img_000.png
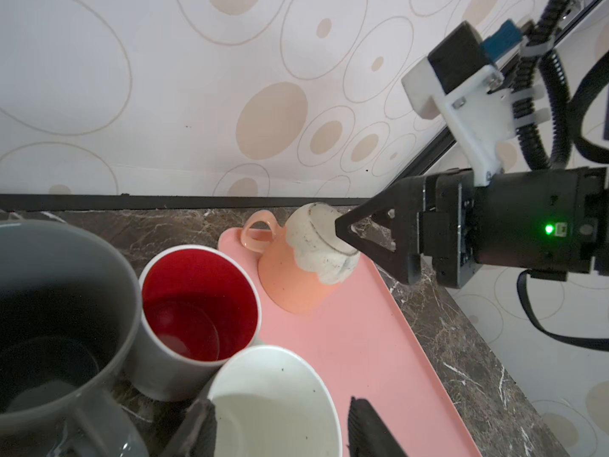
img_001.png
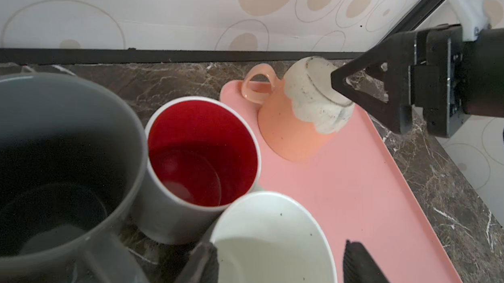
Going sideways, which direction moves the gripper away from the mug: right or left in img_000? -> Right
